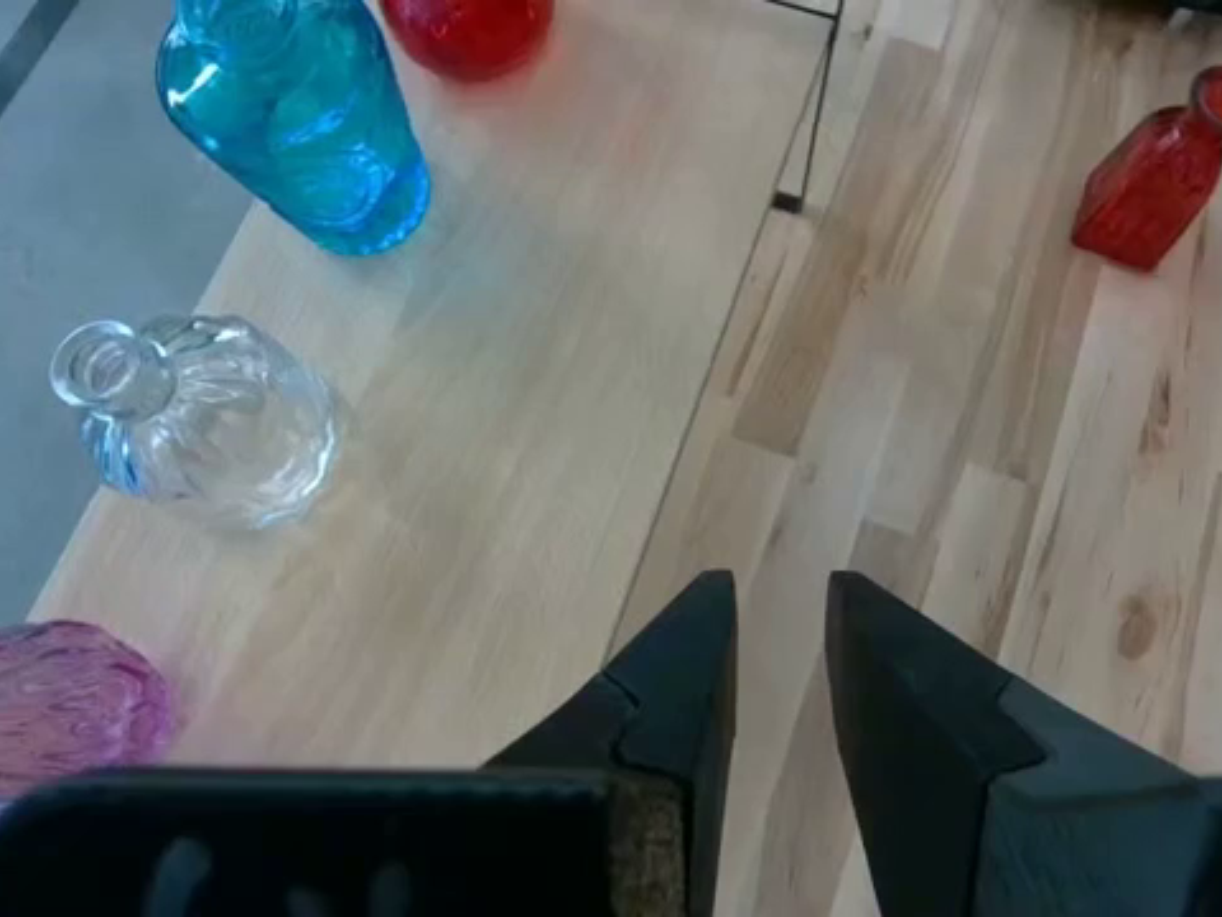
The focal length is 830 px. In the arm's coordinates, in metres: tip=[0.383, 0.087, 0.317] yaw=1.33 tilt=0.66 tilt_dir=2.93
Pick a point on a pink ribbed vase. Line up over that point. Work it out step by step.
Pink ribbed vase: at (39, 701)
Where the gripper would land: (753, 702)
Gap right in the picture ≈ -0.203 m
Gap up in the picture ≈ -0.007 m
Picture right, in the arm's axes = (cos(yaw), sin(yaw)) = (cos(1.33), sin(1.33)) = (0.238, 0.971)
Picture up, in the arm's axes = (-sin(yaw), cos(yaw)) = (-0.971, 0.238)
Move = gap right × picture right + gap up × picture up = -0.203 × (0.238, 0.971) + (-0.007) × (-0.971, 0.238) = (-0.042, -0.199) m
New position = tip + move = (0.383, 0.087) + (-0.042, -0.199) = (0.341, -0.112) m
Length of the move = √((-0.042)² + (-0.199)²) = 0.203 m
Lined up to begin with (within 0.02 m)? 0.203 ≥ 0.02, so no
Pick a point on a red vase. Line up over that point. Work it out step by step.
Red vase: at (1154, 179)
Where the gripper would land: (753, 702)
Gap right in the picture ≈ 0.215 m
Gap up in the picture ≈ 0.261 m
Picture right, in the arm's axes = (cos(yaw), sin(yaw)) = (cos(1.33), sin(1.33)) = (0.238, 0.971)
Picture up, in the arm's axes = (-sin(yaw), cos(yaw)) = (-0.971, 0.238)
Move = gap right × picture right + gap up × picture up = 0.215 × (0.238, 0.971) + 0.261 × (-0.971, 0.238) = (-0.202, 0.271) m
New position = tip + move = (0.383, 0.087) + (-0.202, 0.271) = (0.181, 0.358) m
Length of the move = √((-0.202)² + 0.271²) = 0.338 m
Lined up to begin with (within 0.02 m)? 0.338 ≥ 0.02, so no
